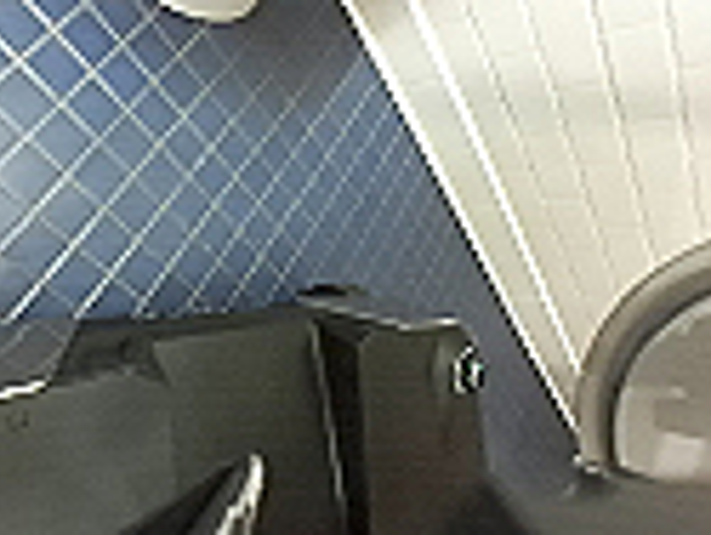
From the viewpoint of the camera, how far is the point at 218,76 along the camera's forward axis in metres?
0.671

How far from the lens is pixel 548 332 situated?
1387 millimetres

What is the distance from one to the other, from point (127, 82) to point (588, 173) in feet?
2.497

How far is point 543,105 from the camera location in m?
0.862

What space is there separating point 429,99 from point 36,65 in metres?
0.641

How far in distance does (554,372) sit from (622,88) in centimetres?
97.6

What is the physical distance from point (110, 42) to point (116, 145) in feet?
0.375

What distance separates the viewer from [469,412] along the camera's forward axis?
0.627 metres

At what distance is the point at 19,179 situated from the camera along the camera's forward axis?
1.619ft

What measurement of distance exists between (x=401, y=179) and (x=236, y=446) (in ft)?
2.253

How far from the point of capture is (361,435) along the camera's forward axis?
47.9cm

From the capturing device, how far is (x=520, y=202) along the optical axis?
3.483 feet

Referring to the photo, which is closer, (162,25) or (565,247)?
(162,25)

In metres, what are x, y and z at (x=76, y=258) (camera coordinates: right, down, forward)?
(-0.304, -0.009, 0.536)

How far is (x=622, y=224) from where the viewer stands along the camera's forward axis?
3.239ft

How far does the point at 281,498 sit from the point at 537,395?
1.270 m

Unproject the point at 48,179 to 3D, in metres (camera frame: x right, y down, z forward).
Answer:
(-0.321, -0.093, 0.513)

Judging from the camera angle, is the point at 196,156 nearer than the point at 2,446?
No

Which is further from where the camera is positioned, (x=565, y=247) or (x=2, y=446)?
(x=565, y=247)

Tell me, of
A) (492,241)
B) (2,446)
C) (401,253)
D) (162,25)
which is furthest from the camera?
(492,241)

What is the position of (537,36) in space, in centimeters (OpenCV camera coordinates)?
(26.5, -33.7, 77.5)

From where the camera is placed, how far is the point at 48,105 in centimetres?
51.3

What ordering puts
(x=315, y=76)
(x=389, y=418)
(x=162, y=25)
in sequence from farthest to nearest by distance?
(x=315, y=76) > (x=162, y=25) > (x=389, y=418)
